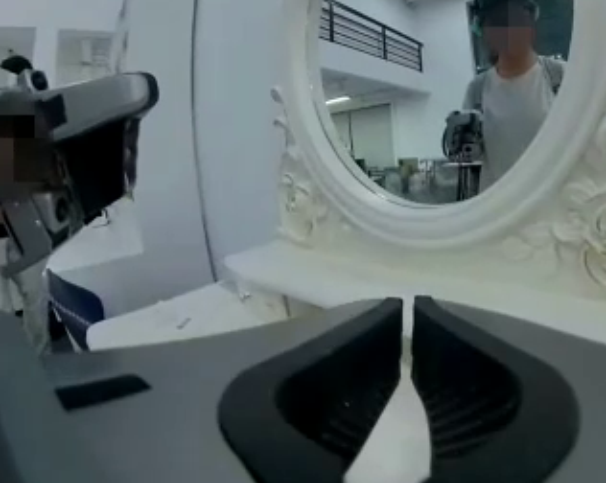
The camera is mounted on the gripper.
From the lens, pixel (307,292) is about 43.5 centimetres away.
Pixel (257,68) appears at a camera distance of 65.3 centimetres.
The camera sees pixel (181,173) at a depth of 112.4 centimetres.
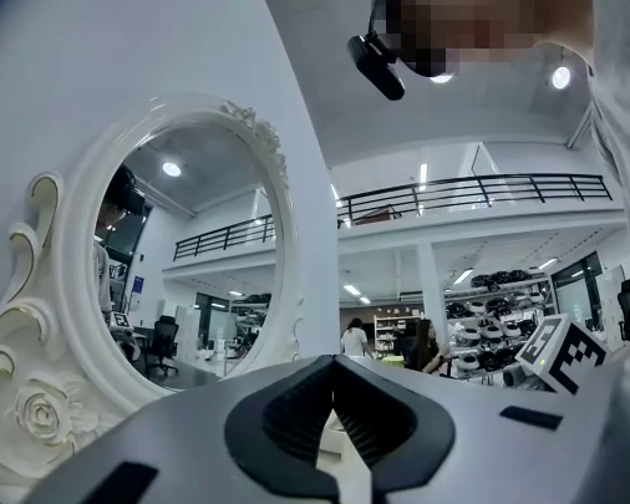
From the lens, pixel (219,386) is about 6.4 centimetres away.
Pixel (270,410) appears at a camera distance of 5.4 centimetres.
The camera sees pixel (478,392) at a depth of 4.5 centimetres.
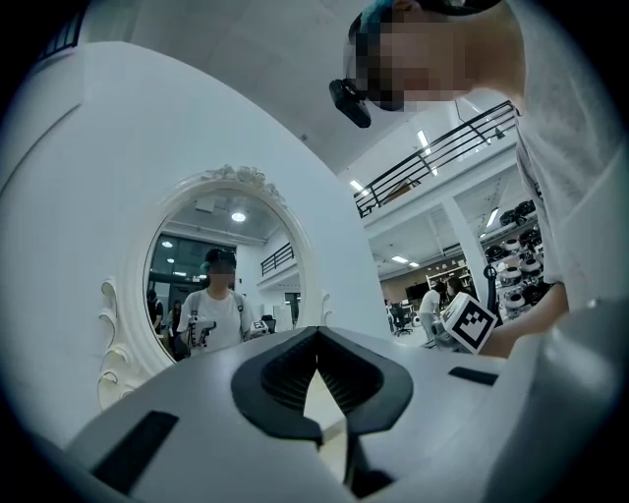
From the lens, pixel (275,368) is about 6.1 centimetres away.
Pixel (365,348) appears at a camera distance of 6.9 centimetres.
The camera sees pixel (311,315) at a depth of 44.9 centimetres.
